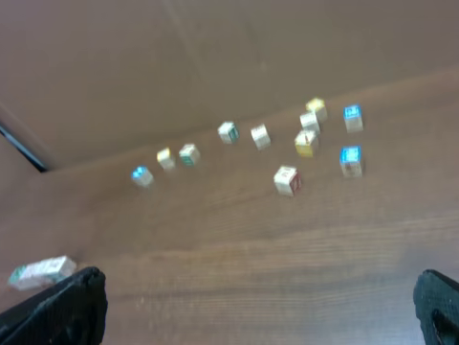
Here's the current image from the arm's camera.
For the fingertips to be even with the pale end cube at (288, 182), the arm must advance 36.3 centimetres.
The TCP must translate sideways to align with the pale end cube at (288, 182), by 2.9 centimetres to the right.
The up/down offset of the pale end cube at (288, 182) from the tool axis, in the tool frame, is 14.7 centimetres down.
